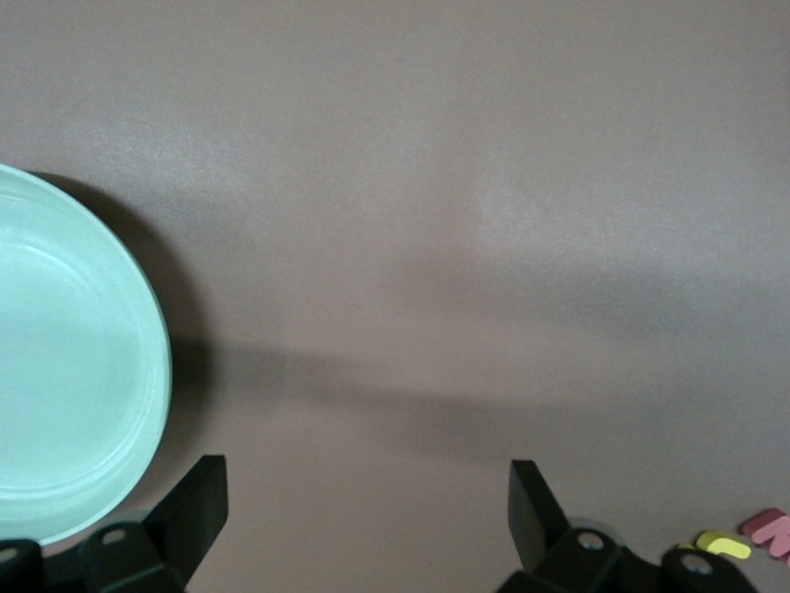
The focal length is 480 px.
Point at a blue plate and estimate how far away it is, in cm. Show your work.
Pixel: (83, 332)
Edge pixels: (85, 209), (85, 526)
Apparent size = 526 - 209 = 317 px
True size ≈ 16.0 cm
Depth = focal length * true size / apparent size = 480 * 16.0 / 317 = 24.2 cm
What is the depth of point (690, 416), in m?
0.269
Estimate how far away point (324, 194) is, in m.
0.249
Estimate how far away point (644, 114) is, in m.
0.245
